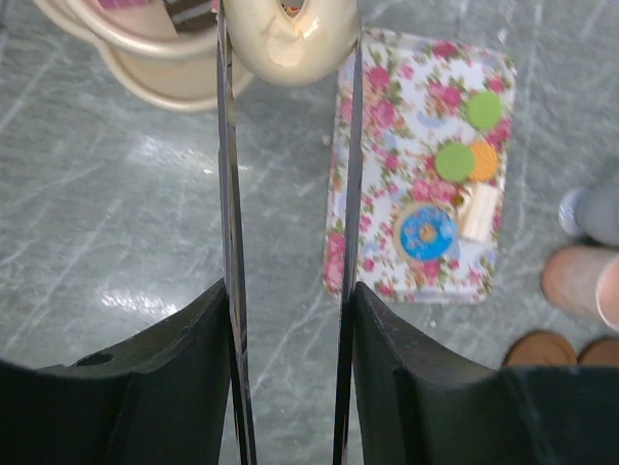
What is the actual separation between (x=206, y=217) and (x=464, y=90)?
1.088 ft

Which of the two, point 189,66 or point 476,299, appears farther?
point 476,299

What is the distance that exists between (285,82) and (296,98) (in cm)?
26.5

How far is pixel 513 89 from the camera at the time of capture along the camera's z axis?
0.477 m

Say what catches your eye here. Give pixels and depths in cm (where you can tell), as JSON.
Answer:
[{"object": "stand", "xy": [151, 67]}, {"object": "cream doughnut", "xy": [290, 33], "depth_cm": 17.0}]

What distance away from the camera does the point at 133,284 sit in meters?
0.420

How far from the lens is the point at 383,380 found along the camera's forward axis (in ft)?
0.250

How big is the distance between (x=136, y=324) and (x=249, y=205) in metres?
0.175

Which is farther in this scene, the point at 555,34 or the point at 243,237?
the point at 555,34

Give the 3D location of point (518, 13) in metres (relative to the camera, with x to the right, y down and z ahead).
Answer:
(0.252, -0.264, 0.480)

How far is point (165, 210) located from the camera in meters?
0.420

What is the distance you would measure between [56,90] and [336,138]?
285mm

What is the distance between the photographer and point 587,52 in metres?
0.503

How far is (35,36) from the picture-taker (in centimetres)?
38.4

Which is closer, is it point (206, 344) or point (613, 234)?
point (206, 344)

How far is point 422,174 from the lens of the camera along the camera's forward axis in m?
0.468

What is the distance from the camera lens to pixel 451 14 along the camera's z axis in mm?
464

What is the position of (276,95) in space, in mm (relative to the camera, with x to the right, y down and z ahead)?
(-36, -147, 432)
